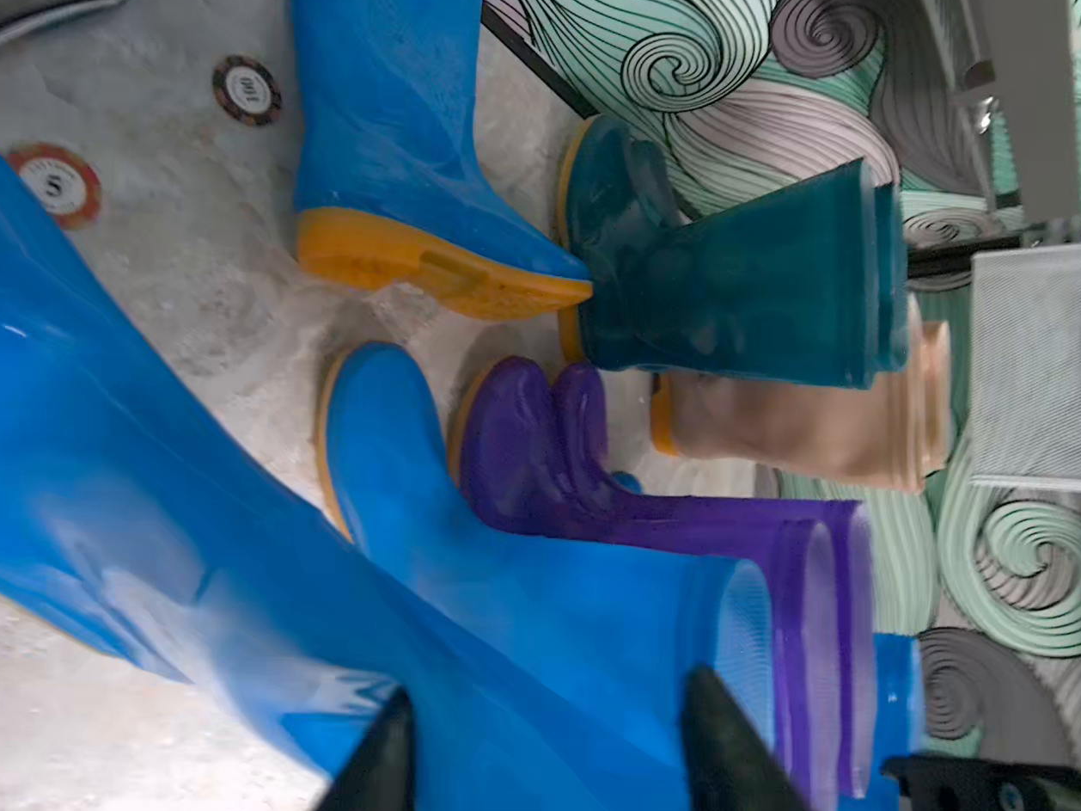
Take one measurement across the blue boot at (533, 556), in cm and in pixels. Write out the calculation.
Actual span ≈ 28.9 cm
Edges: (321, 427), (768, 700)
Span in the image = √((768 - 321)² + (700 - 427)²) = 524 px
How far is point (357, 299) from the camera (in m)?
0.415
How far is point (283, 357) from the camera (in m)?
0.374
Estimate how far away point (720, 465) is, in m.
0.796
